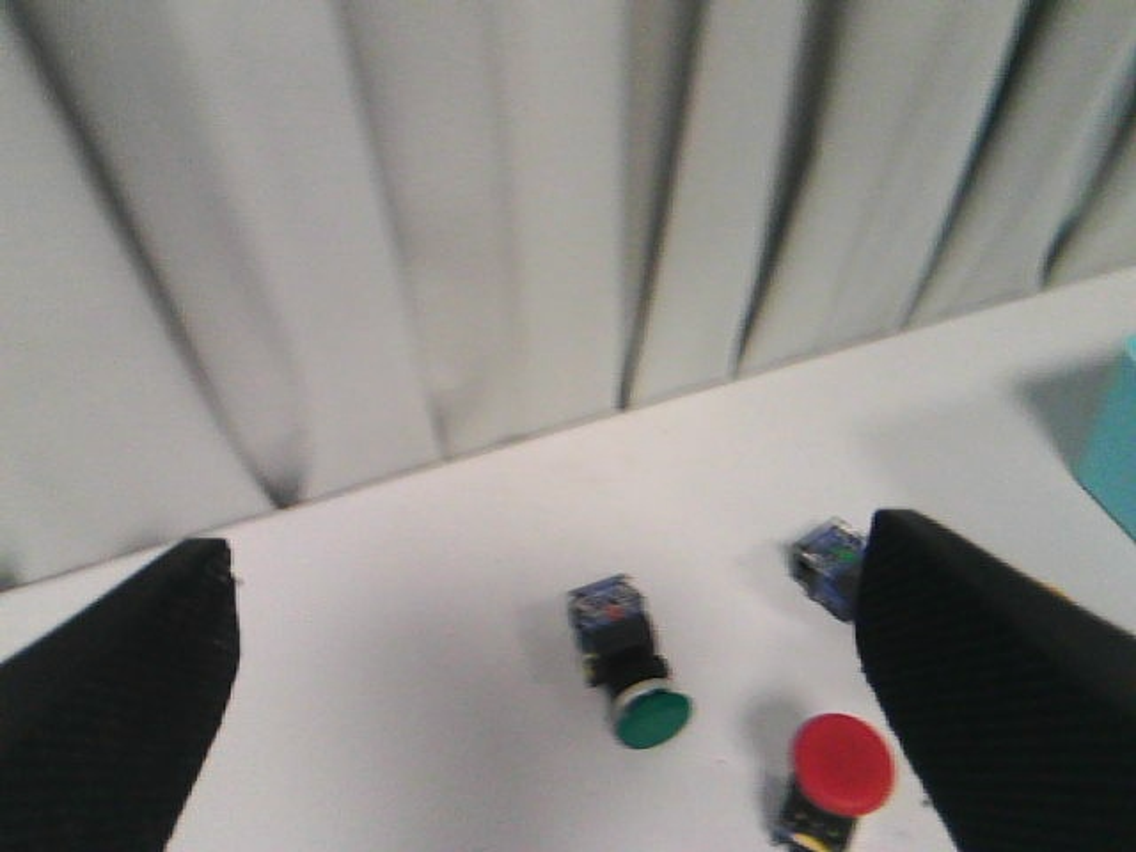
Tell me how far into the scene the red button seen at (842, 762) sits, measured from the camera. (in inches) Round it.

13in.

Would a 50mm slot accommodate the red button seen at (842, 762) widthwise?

Yes.

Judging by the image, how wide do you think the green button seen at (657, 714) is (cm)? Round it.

4cm.

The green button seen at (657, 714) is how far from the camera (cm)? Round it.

40cm.

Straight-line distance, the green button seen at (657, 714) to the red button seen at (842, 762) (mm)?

93mm.

